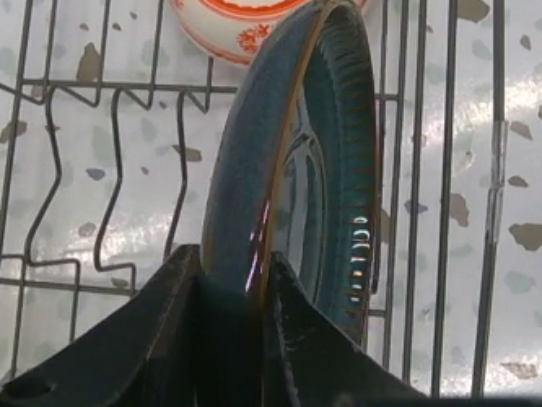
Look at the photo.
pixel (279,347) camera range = 88 mm
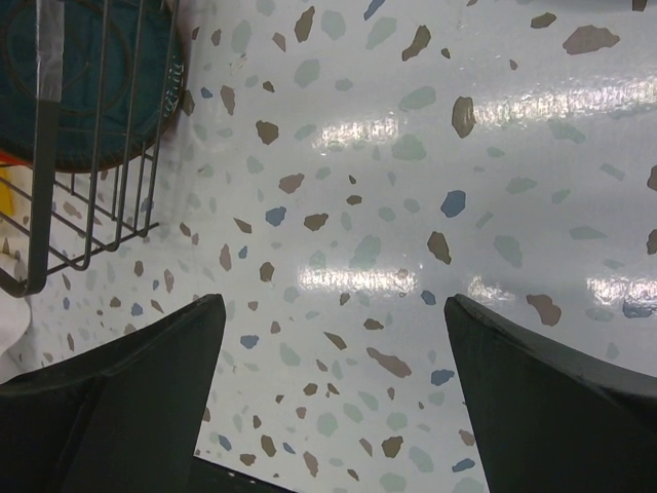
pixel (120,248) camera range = 370 mm
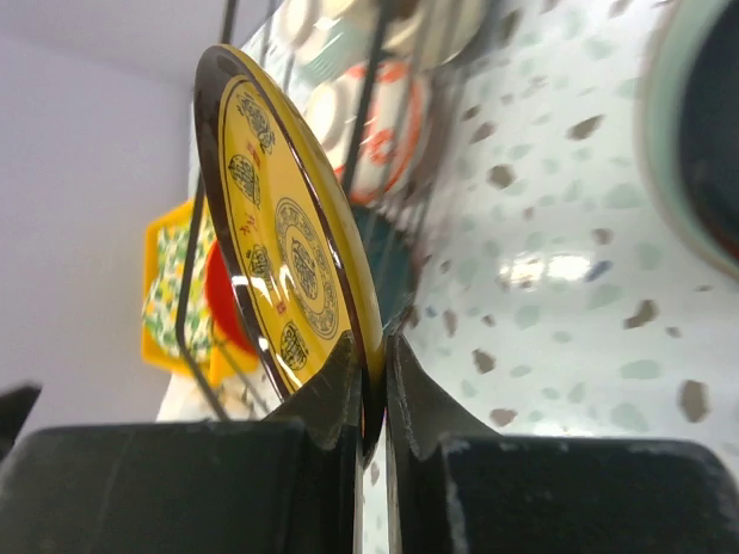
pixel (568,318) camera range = 275 mm
